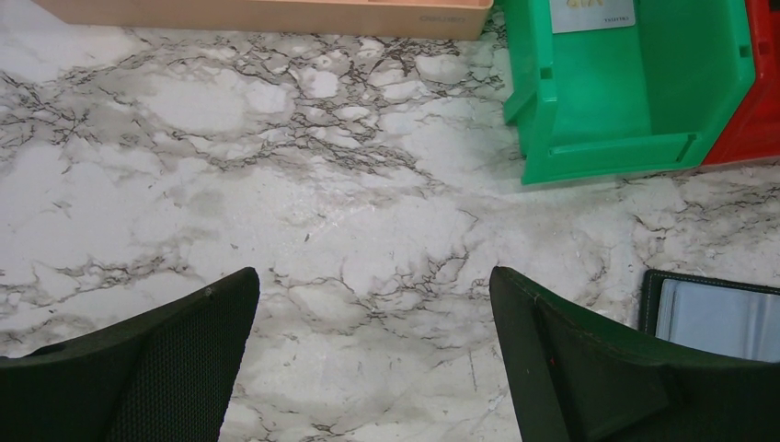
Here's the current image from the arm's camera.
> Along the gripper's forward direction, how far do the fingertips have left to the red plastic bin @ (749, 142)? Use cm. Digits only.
12
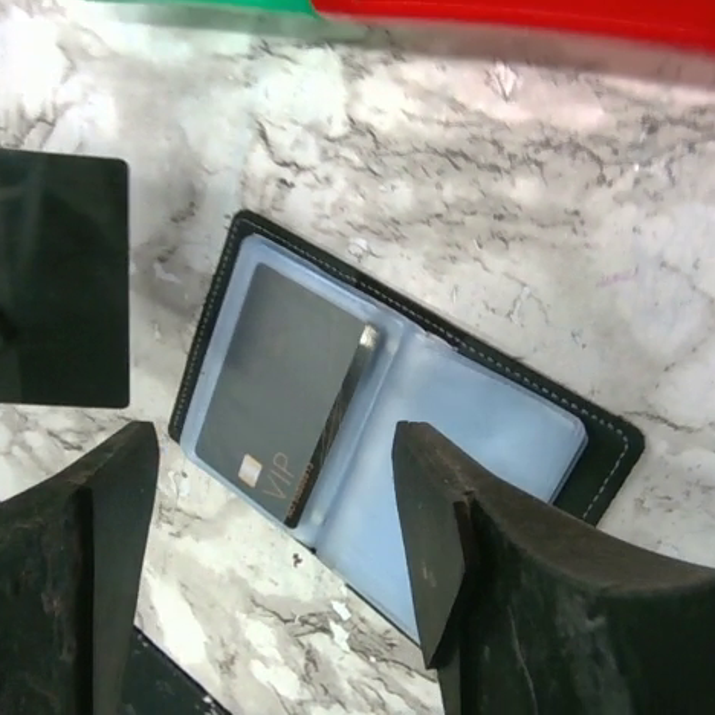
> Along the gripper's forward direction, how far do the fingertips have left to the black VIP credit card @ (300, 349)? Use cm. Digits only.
7
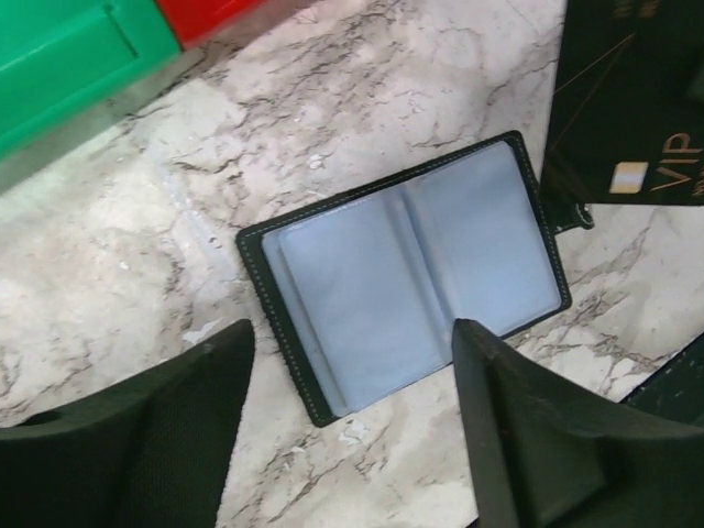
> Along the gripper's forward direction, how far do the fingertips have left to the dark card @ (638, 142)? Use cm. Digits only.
4
